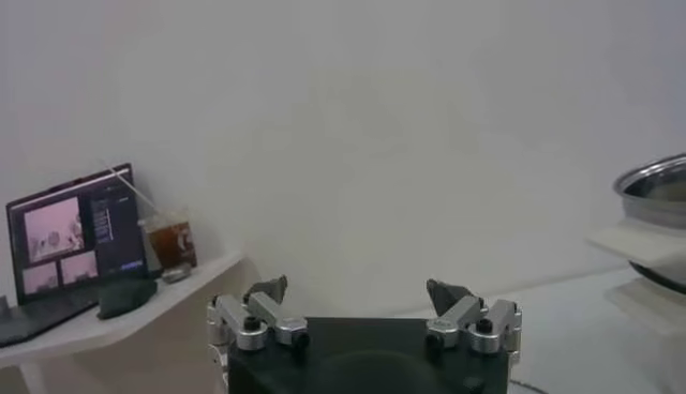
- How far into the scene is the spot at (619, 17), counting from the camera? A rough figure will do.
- 23 inches, roughly.
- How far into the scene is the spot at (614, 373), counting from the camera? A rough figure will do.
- 15 inches, roughly.
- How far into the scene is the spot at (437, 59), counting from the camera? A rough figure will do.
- 25 inches, roughly.
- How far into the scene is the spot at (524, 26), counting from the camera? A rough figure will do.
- 24 inches, roughly.
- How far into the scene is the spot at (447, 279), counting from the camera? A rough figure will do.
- 27 inches, roughly.
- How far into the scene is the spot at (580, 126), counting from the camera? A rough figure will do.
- 24 inches, roughly.
